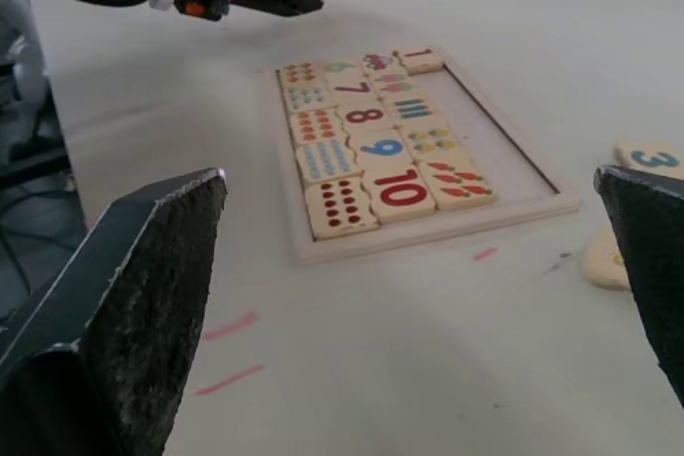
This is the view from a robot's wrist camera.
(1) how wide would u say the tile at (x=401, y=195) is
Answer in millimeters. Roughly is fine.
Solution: 26 millimeters
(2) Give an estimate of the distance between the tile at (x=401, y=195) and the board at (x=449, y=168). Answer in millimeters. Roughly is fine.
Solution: 32 millimeters
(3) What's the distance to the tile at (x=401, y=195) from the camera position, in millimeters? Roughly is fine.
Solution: 245 millimeters
